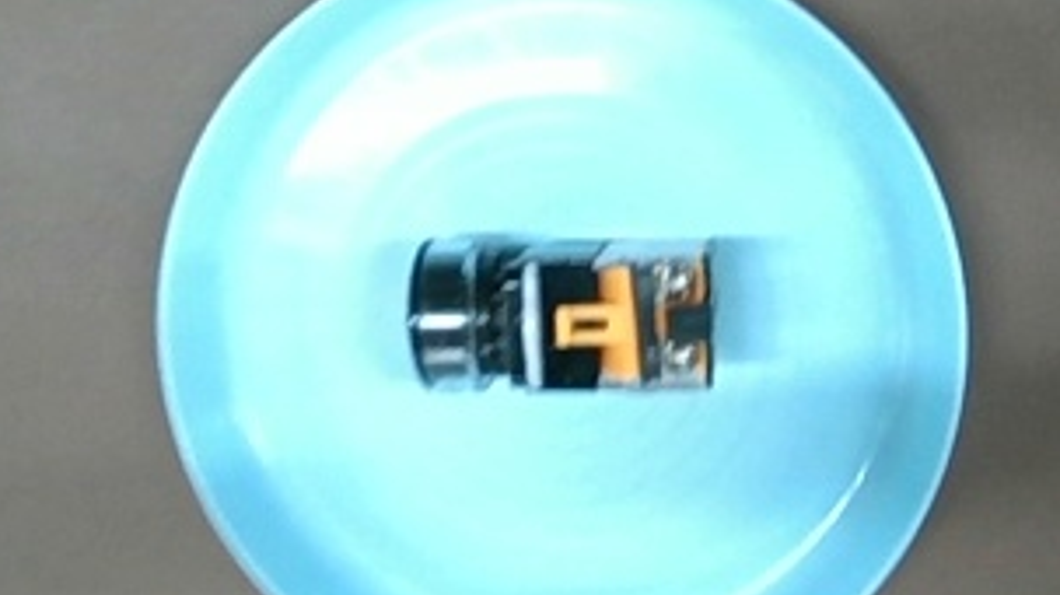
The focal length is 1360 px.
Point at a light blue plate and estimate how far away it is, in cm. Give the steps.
Pixel: (530, 558)
Edge pixels: (159, 329), (963, 329)
Apparent size = 963 - 159 = 804 px
True size ~ 18.3 cm
Distance from the camera = focal length * true size / apparent size = 1360 * 18.3 / 804 = 31.0 cm
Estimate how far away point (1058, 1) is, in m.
0.295
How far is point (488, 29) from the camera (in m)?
0.302
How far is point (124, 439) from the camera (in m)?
0.343
